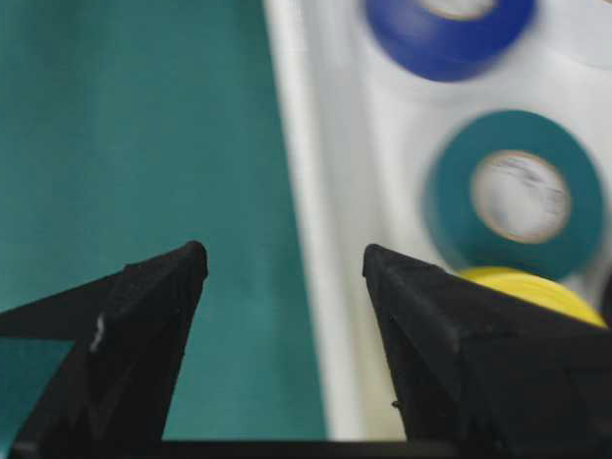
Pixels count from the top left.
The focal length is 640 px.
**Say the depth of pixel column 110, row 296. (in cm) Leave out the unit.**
10.7

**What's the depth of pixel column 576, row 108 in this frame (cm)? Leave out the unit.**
28.7

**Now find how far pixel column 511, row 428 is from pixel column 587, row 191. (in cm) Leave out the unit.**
20.2

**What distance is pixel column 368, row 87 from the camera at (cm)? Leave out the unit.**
27.9

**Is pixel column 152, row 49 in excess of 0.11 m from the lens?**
yep

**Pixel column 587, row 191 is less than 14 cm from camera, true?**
nope

